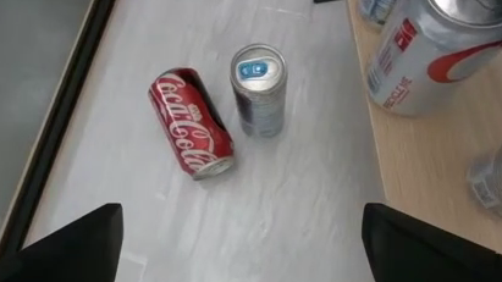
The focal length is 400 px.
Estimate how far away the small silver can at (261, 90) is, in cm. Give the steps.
Real size ≈ 4.7 cm
Endpoints: (233, 90), (285, 90)
Size in the image = 285 - 233 = 52 px
Depth = focal length · real size / size in the image = 400 · 4.7 / 52 = 36.2 cm
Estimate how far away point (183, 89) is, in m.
0.438
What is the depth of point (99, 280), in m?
0.090
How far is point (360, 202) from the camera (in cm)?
44.3
